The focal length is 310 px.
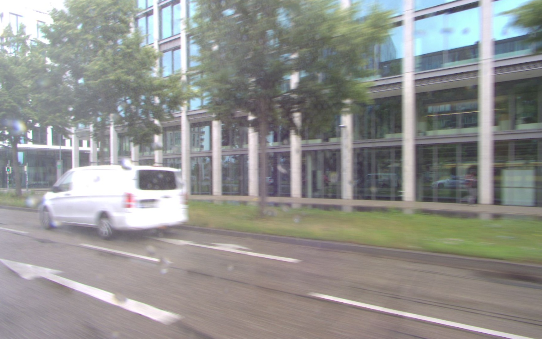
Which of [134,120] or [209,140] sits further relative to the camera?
[209,140]

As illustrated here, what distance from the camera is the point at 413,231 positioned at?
8.63 m

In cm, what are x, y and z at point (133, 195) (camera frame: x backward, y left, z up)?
(-727, 321, -58)

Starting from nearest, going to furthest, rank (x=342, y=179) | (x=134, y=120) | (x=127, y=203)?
(x=127, y=203), (x=134, y=120), (x=342, y=179)

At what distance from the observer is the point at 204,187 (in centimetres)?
4364

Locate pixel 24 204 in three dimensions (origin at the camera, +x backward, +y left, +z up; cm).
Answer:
(-1648, 1306, -180)

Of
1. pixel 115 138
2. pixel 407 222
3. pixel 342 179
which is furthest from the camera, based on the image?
pixel 115 138

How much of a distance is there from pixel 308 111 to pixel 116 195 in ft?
25.4

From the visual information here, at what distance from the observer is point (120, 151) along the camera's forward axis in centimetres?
3939

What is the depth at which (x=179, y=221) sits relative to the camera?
26.2 feet

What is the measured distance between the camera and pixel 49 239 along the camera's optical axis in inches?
305

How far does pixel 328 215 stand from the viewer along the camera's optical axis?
453 inches

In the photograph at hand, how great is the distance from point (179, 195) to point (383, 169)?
52.9 ft

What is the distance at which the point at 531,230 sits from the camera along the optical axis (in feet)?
27.8

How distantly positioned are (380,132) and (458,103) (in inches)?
475

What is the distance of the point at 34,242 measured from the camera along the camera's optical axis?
7.38 m

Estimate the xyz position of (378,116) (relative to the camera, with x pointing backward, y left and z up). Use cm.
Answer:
(-3127, -1079, 510)

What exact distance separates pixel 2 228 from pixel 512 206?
896 inches

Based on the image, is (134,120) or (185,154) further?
(185,154)

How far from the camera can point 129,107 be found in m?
16.3

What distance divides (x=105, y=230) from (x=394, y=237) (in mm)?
8039

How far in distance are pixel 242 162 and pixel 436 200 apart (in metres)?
15.2

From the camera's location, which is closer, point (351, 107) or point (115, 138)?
point (351, 107)
